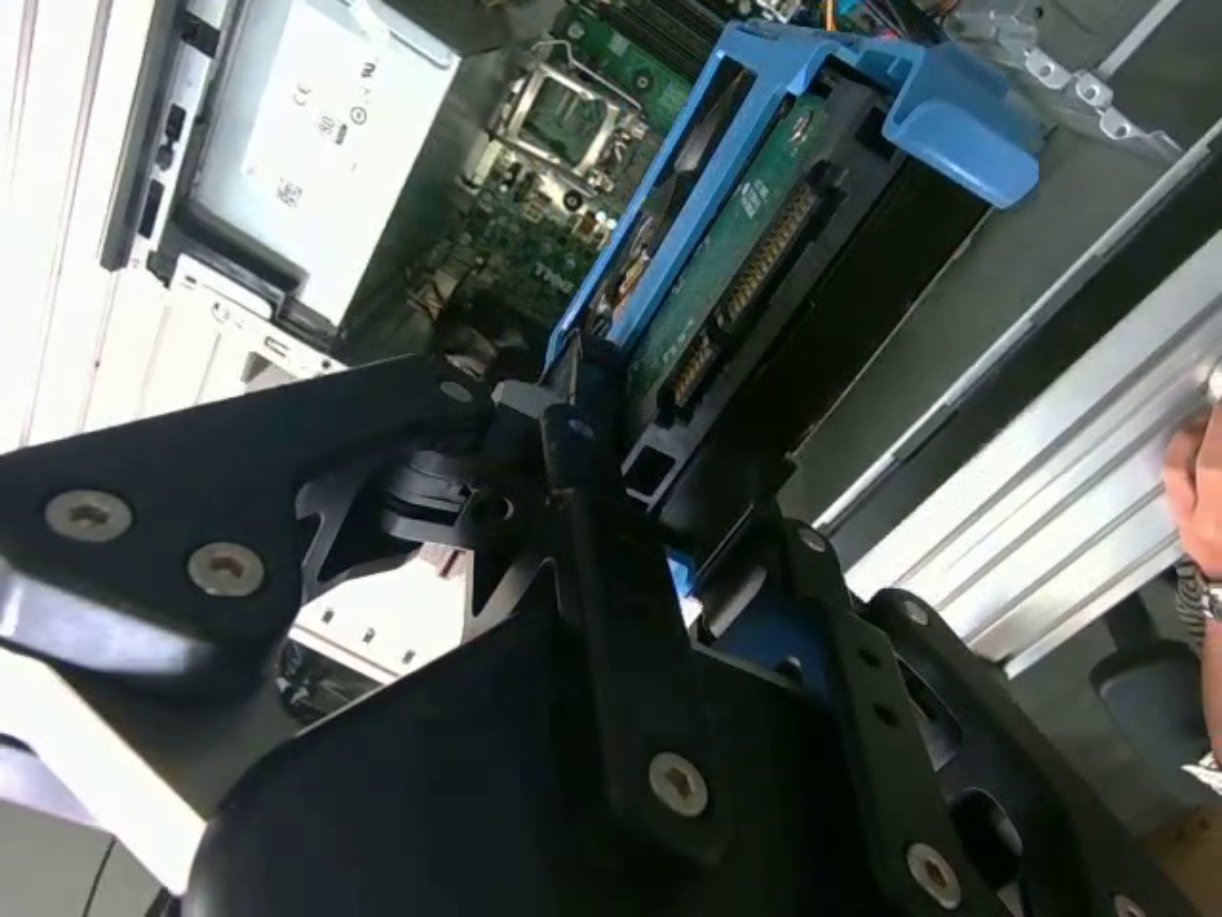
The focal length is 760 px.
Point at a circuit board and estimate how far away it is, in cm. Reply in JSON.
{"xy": [774, 209], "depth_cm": 11.9}
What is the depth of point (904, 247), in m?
0.112
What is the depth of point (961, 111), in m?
0.099
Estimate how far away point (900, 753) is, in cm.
8.0
